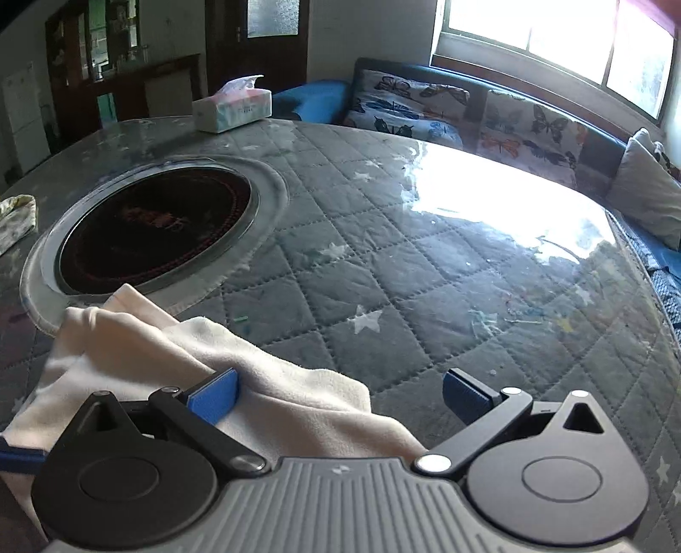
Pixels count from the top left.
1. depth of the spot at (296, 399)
13.3 cm.
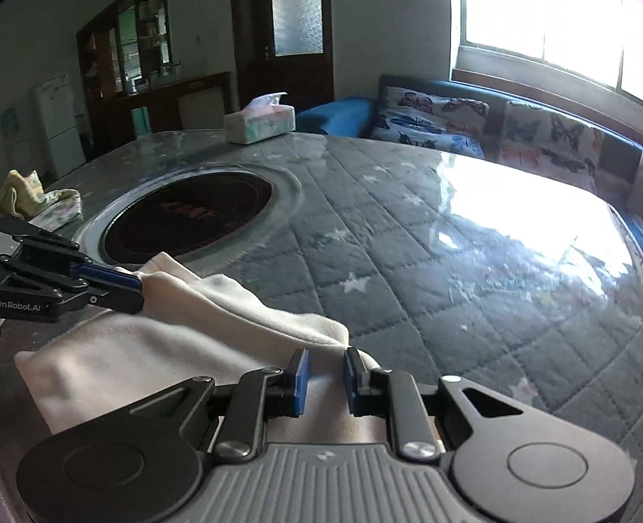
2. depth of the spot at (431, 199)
35.6 cm.
